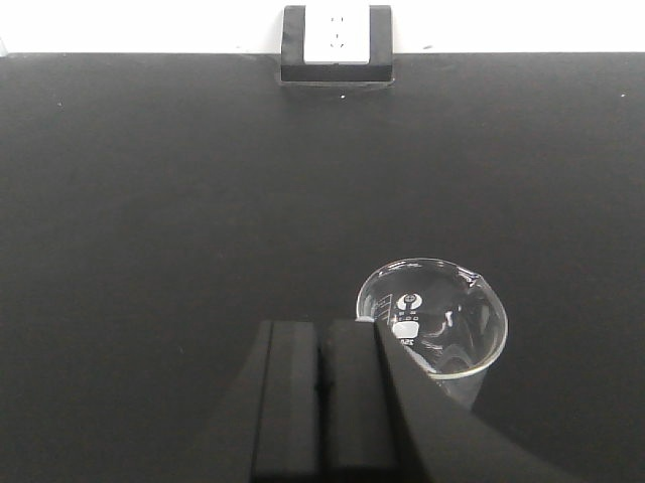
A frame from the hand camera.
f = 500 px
**Question:** What's the depth to pixel (437, 366)?
**Answer:** 0.306 m.

**Question:** Which one is closer to the lens, pixel (313, 422) or pixel (269, 57), in this image?
**Answer:** Pixel (313, 422).

**Question:** Determine whether pixel (588, 137) is positioned farther from the camera than pixel (227, 51). Reply YES or NO.
**Answer:** NO.

**Question:** How far does pixel (352, 69) lie from the point of view of this shot?
**Answer:** 0.652 m.

